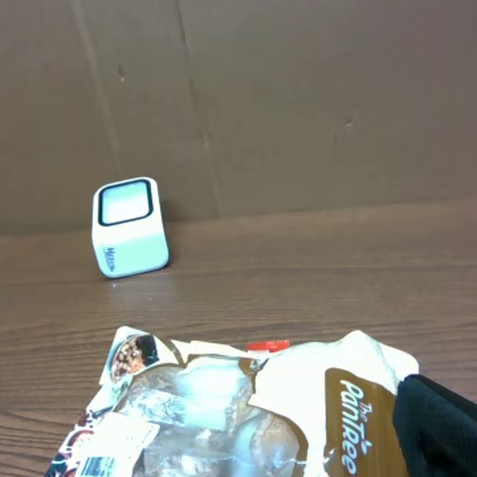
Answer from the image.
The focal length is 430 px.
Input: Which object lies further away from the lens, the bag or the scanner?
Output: the scanner
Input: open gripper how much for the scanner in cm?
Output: ~9.0cm
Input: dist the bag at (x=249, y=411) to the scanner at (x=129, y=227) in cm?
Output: ~31.4cm
